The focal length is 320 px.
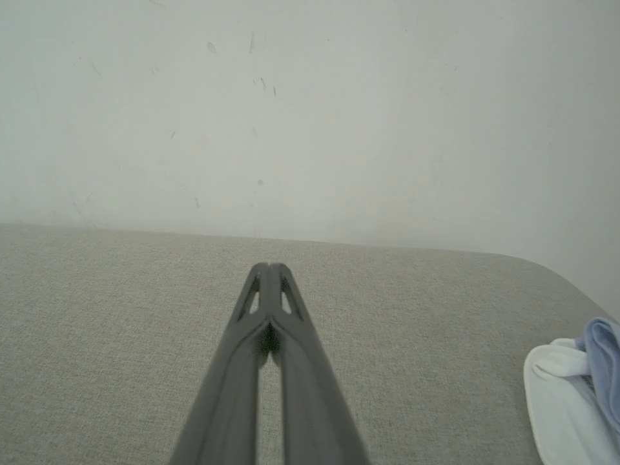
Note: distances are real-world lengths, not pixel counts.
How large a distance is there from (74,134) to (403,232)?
0.643 meters

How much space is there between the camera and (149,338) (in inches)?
10.10

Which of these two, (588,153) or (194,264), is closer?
(194,264)

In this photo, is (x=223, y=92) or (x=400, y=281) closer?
(x=400, y=281)

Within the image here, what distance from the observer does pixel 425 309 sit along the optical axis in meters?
0.329

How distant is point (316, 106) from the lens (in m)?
0.507

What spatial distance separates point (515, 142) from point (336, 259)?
36.1cm

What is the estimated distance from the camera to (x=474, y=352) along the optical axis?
285 millimetres

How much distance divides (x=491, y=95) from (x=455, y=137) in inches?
2.90

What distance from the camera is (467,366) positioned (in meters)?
0.269

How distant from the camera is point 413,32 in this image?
456 mm

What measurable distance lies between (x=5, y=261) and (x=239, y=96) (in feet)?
1.301

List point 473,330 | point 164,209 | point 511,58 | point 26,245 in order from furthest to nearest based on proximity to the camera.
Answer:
point 164,209
point 511,58
point 26,245
point 473,330

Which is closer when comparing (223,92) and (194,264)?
(194,264)

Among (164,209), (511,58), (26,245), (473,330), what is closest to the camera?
(473,330)

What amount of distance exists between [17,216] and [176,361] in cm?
69.2

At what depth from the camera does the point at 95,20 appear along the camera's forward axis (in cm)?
44.5

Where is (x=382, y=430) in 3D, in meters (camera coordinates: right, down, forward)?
(0.047, 0.130, 0.214)

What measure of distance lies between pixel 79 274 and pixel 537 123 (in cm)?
66.8

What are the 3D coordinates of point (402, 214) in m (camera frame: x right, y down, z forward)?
(0.166, -0.032, 0.604)

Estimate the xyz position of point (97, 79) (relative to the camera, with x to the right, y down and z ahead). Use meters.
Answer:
(-0.356, -0.258, 0.488)

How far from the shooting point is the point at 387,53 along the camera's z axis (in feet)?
1.540

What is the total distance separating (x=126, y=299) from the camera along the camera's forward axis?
299mm
